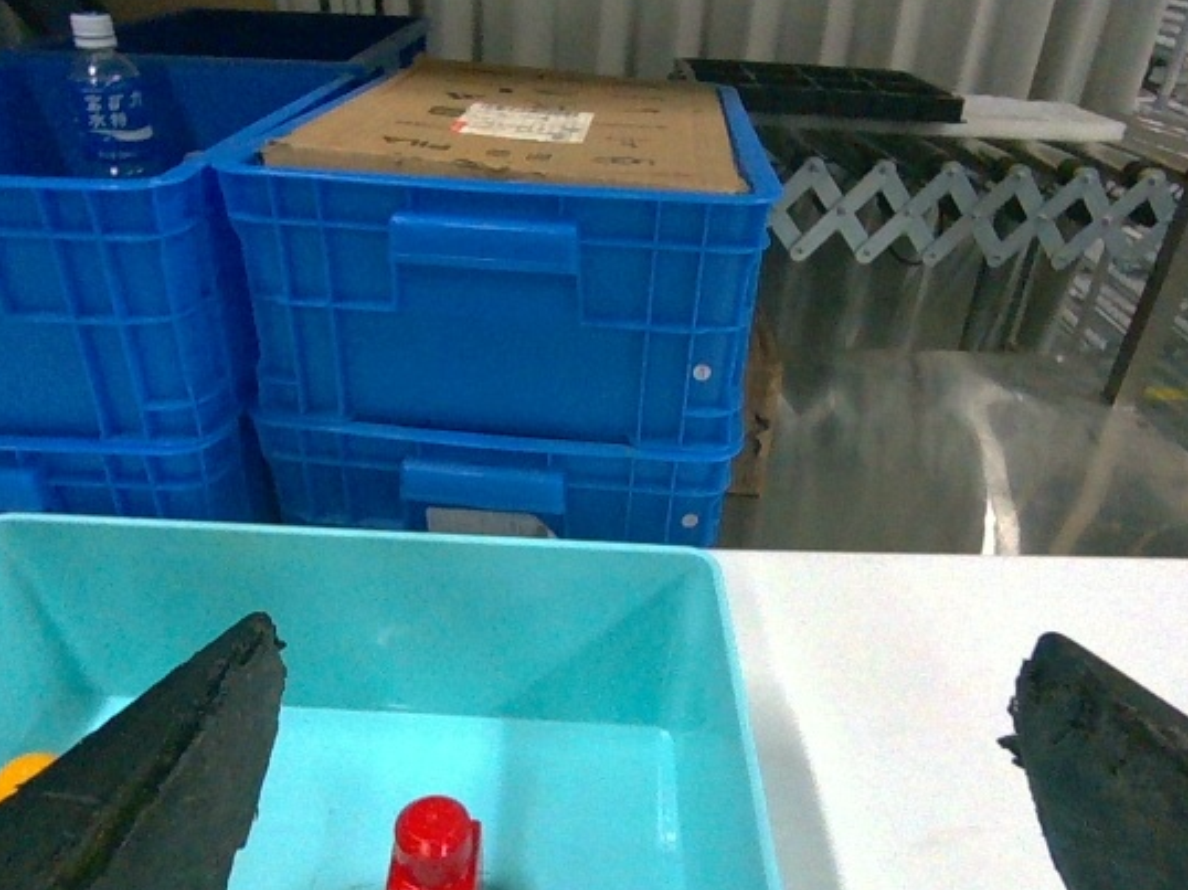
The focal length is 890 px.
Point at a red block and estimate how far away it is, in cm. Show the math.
Pixel: (433, 884)
Edge pixels: (389, 876), (478, 876)
Apparent size = 478 − 389 = 89 px
Actual size ≈ 3.0 cm
Depth = focal length × actual size ÷ apparent size = 890 × 3.0 ÷ 89 = 30.0 cm
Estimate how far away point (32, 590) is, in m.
0.386
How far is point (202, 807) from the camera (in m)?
0.081
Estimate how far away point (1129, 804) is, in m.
0.082
